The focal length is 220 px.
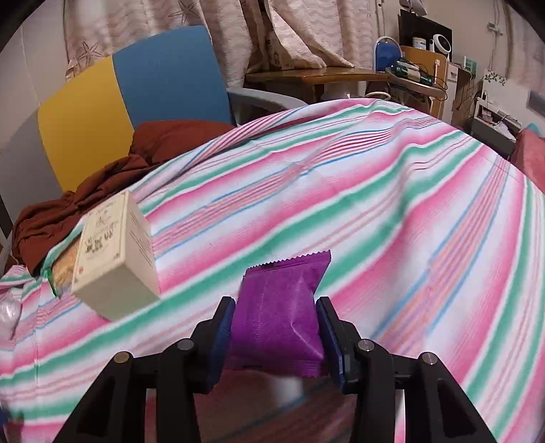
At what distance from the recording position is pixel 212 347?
2.88 inches

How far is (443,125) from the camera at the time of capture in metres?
0.333

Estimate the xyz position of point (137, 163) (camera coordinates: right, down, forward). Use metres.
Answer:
(-0.194, -0.089, 0.272)

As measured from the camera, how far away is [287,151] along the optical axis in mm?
259

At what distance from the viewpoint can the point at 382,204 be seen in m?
0.178

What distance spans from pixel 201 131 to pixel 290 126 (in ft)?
0.780

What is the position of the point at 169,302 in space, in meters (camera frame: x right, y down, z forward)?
(-0.074, 0.056, 0.138)

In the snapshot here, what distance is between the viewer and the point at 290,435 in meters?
0.070

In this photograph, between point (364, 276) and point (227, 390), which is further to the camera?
point (364, 276)

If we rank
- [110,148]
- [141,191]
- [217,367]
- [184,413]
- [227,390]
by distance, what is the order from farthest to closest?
[110,148] > [141,191] > [227,390] > [217,367] > [184,413]

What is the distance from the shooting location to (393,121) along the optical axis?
1.056ft

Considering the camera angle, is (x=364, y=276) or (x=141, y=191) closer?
(x=364, y=276)

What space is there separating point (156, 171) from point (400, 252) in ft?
0.969

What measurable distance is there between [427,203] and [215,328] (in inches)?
7.67

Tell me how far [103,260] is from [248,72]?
44.09 inches

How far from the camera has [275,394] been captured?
0.289 ft

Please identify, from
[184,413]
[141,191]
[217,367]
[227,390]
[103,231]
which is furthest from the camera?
[141,191]

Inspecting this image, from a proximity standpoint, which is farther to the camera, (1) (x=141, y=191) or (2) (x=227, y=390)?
(1) (x=141, y=191)

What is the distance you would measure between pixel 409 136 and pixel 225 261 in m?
0.314

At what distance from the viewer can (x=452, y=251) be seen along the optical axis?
131 millimetres

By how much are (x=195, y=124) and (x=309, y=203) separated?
419 mm

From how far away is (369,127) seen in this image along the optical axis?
0.965 ft

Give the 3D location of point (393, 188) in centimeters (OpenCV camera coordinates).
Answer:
(11.5, -3.4, 19.0)
